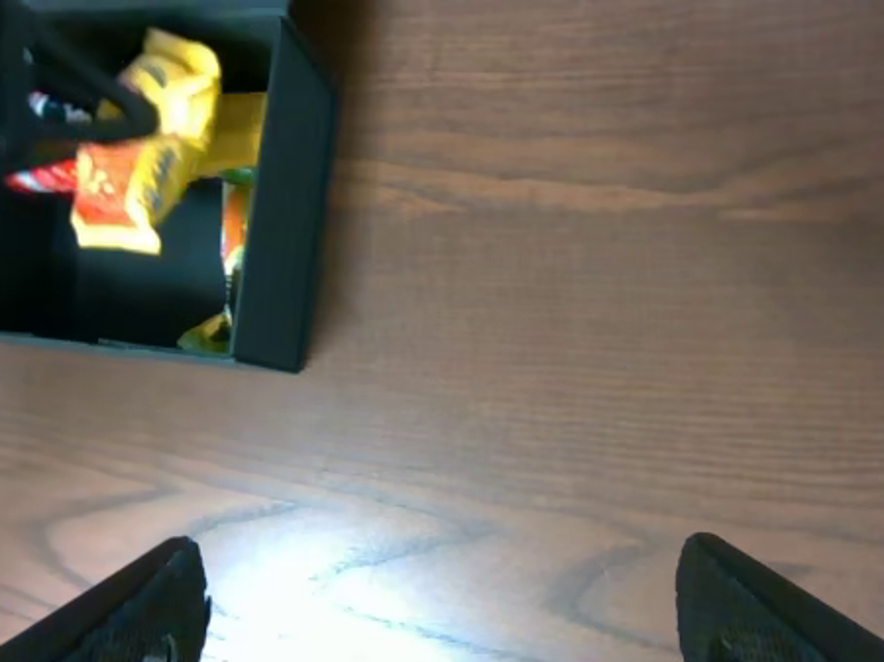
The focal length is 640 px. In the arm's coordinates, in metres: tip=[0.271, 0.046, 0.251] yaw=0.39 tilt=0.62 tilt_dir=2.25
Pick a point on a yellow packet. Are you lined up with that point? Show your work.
Yellow packet: pixel (134, 175)
Where the gripper would land if lowered vertically: (526, 491)
Offset right in the picture ~ -0.181 m
Offset up in the picture ~ 0.151 m
Picture right, in the arm's axes = (cos(yaw), sin(yaw)) = (cos(0.39), sin(0.39)) = (0.925, 0.380)
Picture up, in the arm's axes = (-sin(yaw), cos(yaw)) = (-0.380, 0.925)
Move = offset right * picture right + offset up * picture up = -0.181 * (0.925, 0.380) + 0.151 * (-0.380, 0.925) = (-0.225, 0.071) m
Goal = tip + move = (0.271, 0.046) + (-0.225, 0.071) = (0.046, 0.117) m
Length of the move = sqrt((-0.225)**2 + 0.071**2) = 0.236 m
Lined up (within 0.02 m)? 0.236 >= 0.02, so no
